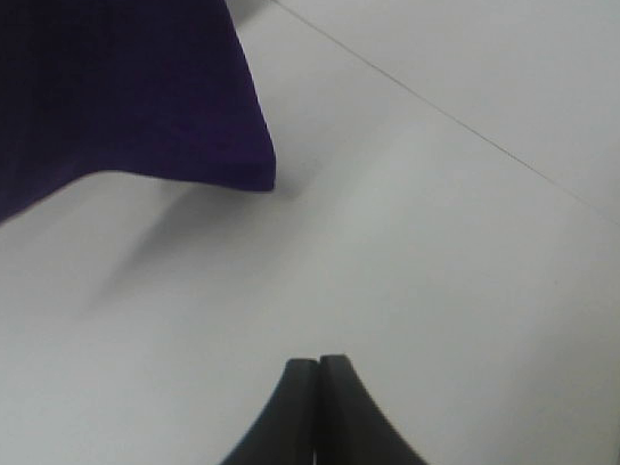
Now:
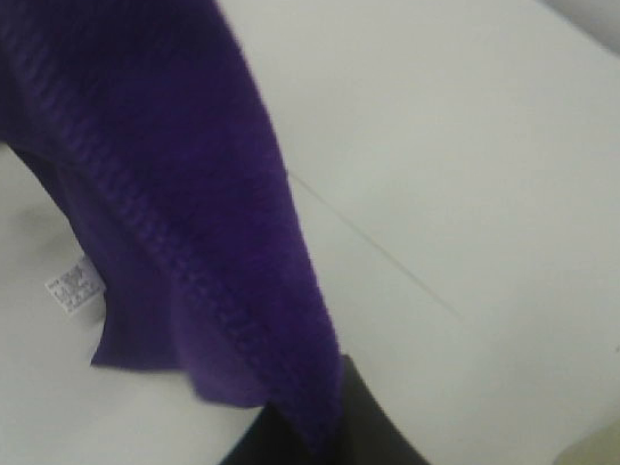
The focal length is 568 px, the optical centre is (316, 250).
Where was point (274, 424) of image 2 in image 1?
on the gripper
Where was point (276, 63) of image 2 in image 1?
out of view
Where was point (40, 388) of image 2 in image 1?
[209, 261]
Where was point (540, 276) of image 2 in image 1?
out of view
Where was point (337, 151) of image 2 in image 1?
[425, 44]
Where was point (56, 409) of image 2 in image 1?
[222, 275]
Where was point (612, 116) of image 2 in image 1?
out of view
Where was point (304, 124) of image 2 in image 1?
[392, 24]
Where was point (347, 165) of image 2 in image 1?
[434, 57]
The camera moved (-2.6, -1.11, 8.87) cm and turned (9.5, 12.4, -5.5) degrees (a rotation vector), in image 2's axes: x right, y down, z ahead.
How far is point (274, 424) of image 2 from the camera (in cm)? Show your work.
Same point in image 1: it moves with the camera, so can't triangulate
Estimated depth: about 8.9 cm
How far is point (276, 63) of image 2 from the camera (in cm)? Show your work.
Same point in image 1: out of view, so can't triangulate
Estimated depth: about 57.7 cm
